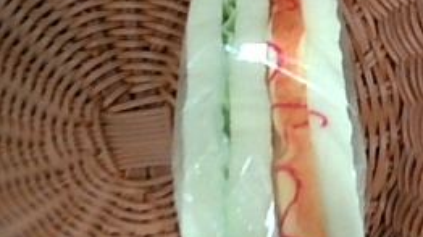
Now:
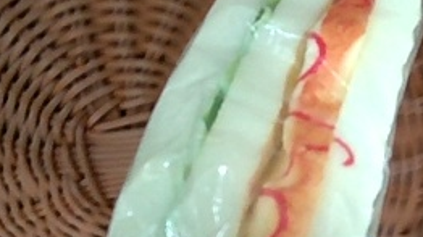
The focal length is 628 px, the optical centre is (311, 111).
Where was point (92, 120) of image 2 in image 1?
[107, 102]
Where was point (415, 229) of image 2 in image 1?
[385, 196]
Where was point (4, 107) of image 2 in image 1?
[32, 92]
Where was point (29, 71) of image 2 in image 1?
[53, 62]
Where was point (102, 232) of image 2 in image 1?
[116, 199]
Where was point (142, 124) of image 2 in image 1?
[149, 107]
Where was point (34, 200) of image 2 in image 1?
[59, 171]
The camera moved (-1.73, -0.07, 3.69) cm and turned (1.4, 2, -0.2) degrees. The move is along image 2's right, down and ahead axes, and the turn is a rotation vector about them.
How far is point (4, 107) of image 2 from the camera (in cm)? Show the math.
In image 1: (32, 92)
Lens distortion: small
Without the rotation = (32, 92) rotated by (-1.4, -2, 0.2) degrees = (6, 106)
Parallax in x = 6 - 4 = 2 px, too small to triangulate
Estimated depth ≈ 22.7 cm
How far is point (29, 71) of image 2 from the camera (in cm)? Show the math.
In image 1: (53, 62)
Lens distortion: small
Without the rotation = (53, 62) rotated by (-1.4, -2, 0.2) degrees = (28, 76)
Parallax in y = 76 - 71 = 5 px, too small to triangulate
Estimated depth ≈ 22.5 cm
